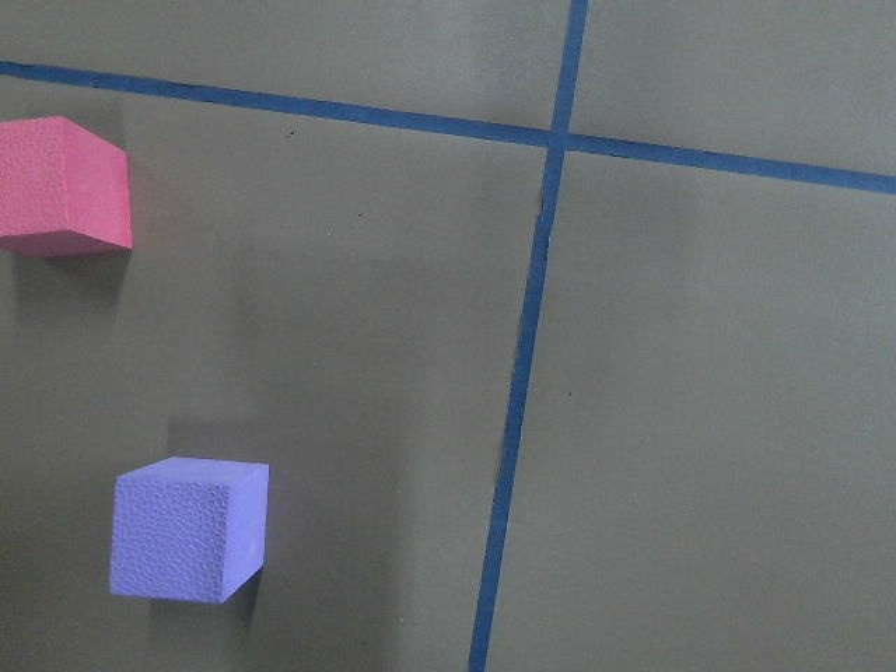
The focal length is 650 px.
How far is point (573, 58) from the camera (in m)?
0.382
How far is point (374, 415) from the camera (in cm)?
38.6
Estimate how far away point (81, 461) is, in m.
0.395
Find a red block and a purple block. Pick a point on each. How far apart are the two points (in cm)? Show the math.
Red block: pixel (59, 185), depth ≈ 34.0 cm
Purple block: pixel (188, 529), depth ≈ 32.9 cm
Offset across the image ≈ 19.2 cm
Depth offset = 34.0 − 32.9 = 1.1 cm
Distance = √(offset across the image² + depth offset²) = √(19.2² + 1.1²) = 19.2 cm
